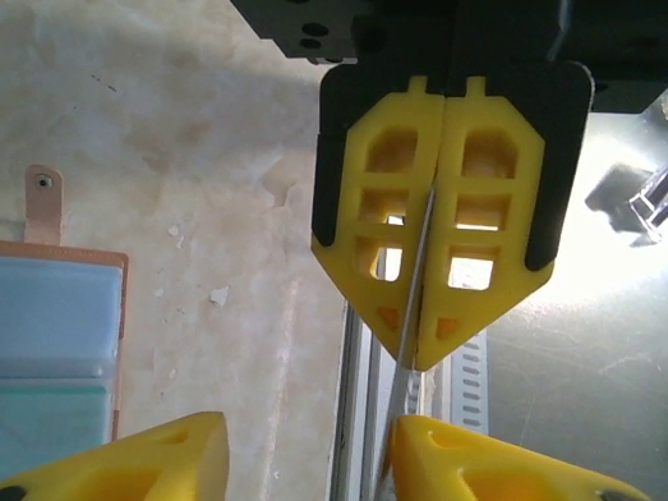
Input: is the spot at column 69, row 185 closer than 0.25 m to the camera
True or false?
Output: false
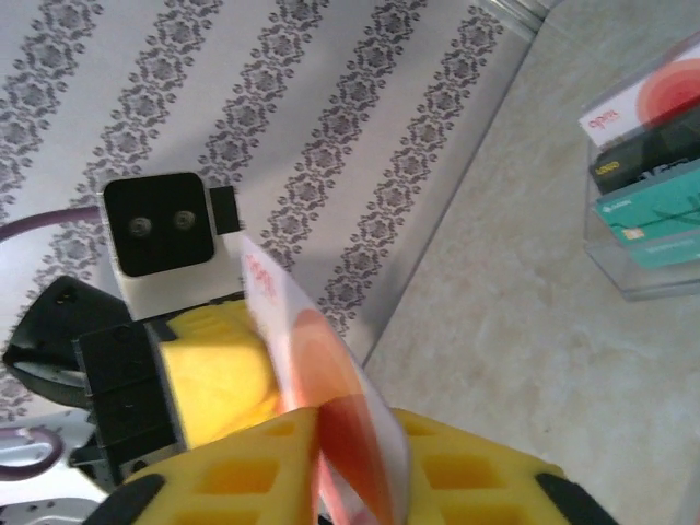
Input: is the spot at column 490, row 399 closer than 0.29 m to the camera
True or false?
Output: false
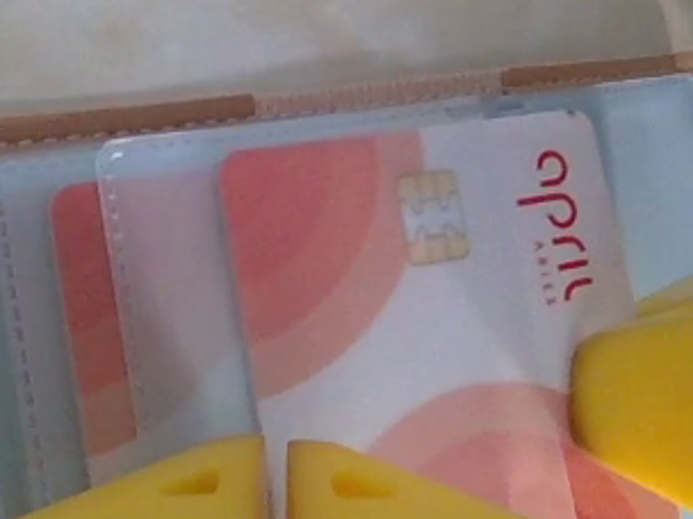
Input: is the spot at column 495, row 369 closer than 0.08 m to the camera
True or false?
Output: false
